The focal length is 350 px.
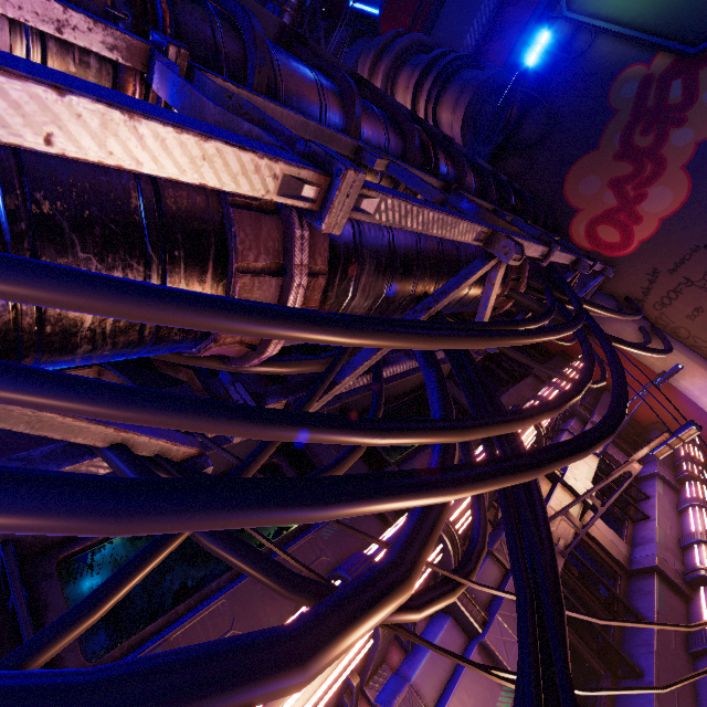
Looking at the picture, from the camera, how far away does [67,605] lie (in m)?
3.75

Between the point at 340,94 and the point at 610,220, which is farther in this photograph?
the point at 610,220

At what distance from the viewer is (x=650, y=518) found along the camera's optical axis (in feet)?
30.4

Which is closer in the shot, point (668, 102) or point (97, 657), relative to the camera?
point (97, 657)

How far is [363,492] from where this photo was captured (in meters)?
1.12

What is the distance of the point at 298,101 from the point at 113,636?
249 inches

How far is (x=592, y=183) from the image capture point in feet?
45.4

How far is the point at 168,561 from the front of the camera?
443cm

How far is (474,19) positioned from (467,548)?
23244 millimetres

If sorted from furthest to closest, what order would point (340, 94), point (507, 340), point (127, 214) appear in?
point (340, 94) > point (507, 340) > point (127, 214)

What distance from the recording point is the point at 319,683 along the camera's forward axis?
322cm

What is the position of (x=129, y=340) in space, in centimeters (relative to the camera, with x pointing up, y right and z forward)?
(7, -121, 191)

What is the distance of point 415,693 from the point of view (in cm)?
408

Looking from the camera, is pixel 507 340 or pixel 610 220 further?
pixel 610 220

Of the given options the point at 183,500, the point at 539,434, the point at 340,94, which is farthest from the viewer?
the point at 539,434

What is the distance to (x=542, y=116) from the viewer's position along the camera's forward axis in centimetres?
1458

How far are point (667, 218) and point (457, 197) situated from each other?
37.6 ft

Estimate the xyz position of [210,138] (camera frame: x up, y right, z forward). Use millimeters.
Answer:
(820, -546, 1350)

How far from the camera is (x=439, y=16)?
727 inches

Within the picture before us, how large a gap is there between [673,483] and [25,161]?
15.5 m

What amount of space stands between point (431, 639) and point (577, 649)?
129 inches

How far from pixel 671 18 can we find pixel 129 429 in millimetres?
18653

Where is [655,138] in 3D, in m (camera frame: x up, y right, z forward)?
(7.61, 10.70, 12.52)
